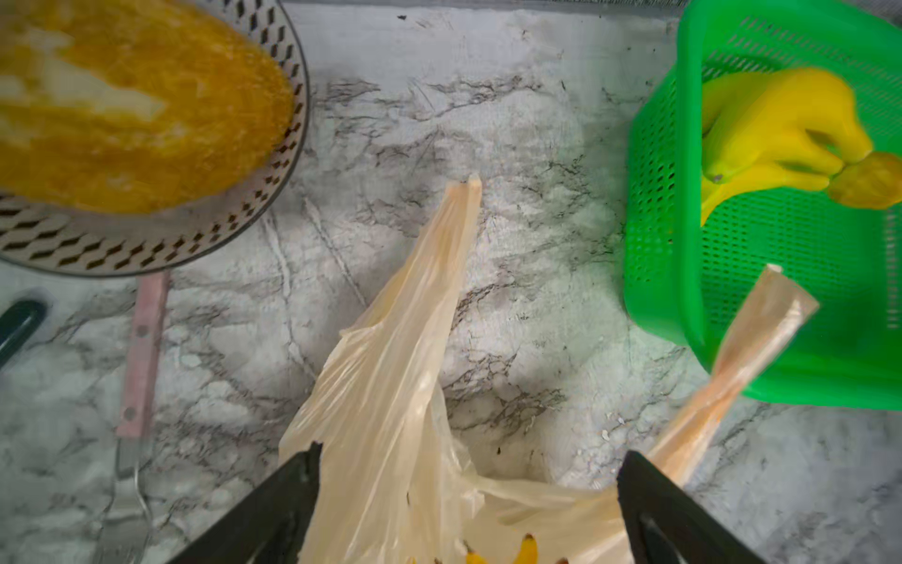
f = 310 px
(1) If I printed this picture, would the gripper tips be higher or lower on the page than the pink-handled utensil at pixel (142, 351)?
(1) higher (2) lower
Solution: 2
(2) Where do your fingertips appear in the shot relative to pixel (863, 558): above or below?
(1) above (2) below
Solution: 1
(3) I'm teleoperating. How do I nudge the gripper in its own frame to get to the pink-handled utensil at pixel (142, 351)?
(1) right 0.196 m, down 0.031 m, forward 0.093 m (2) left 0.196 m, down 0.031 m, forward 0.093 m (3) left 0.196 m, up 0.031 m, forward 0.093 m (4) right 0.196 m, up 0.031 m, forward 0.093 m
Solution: 2
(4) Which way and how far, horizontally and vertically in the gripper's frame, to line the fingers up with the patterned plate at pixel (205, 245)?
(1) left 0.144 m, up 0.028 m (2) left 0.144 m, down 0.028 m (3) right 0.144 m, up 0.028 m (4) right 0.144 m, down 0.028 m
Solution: 1
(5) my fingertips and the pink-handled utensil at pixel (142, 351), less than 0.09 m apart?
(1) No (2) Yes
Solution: 1
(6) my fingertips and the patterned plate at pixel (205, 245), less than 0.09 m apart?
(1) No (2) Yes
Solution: 1
